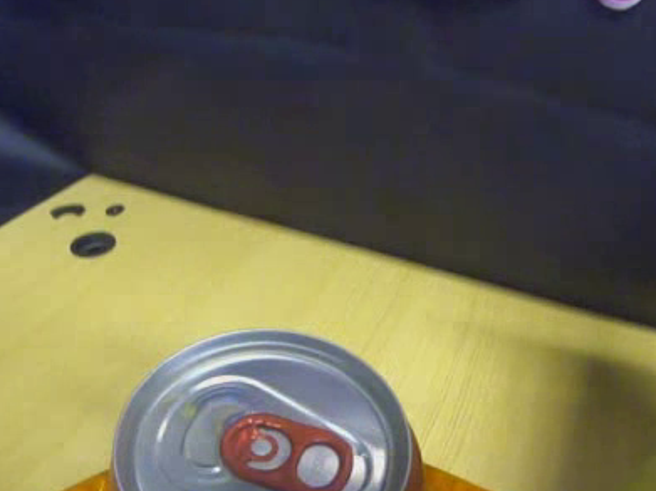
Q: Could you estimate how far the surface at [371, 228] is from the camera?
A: 0.529 meters
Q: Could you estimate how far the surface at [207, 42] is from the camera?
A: 0.411 meters
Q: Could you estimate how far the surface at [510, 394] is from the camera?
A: 0.415 meters
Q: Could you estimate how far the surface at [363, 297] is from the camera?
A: 0.514 meters
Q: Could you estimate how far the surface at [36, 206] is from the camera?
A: 0.697 meters
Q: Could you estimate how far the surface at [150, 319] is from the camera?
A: 0.473 meters
